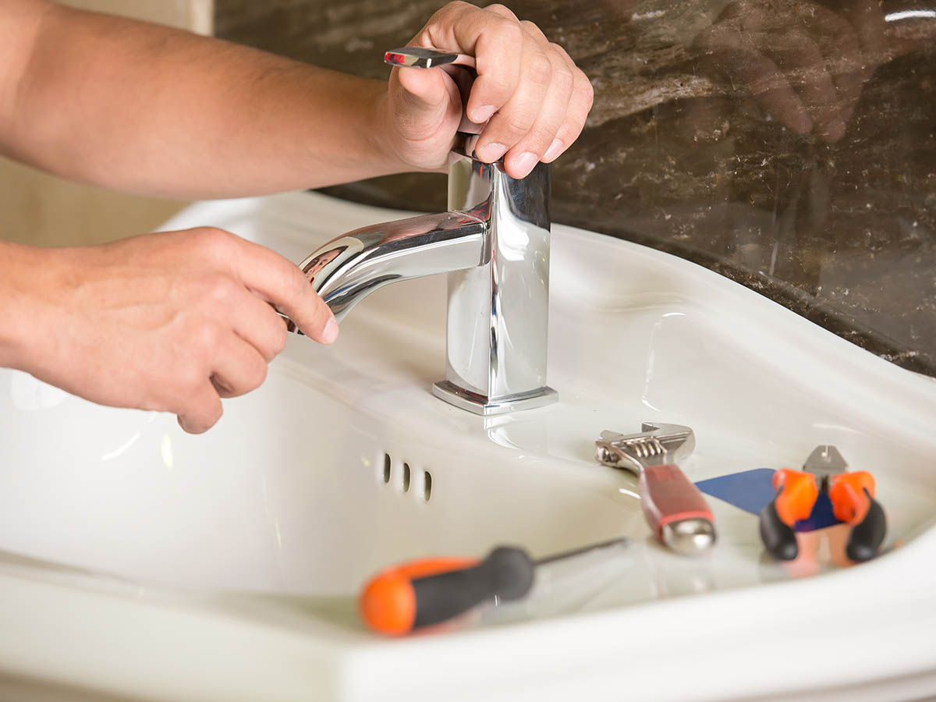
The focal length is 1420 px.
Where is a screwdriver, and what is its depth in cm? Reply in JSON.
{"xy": [451, 586], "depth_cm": 55.1}
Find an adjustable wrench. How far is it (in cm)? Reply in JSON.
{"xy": [663, 483], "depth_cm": 68.5}
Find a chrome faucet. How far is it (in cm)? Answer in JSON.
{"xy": [473, 267], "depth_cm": 81.5}
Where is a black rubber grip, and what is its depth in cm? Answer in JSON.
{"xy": [473, 586], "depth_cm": 55.6}
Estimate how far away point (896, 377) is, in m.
0.778
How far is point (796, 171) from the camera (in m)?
0.819
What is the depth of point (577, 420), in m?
0.836
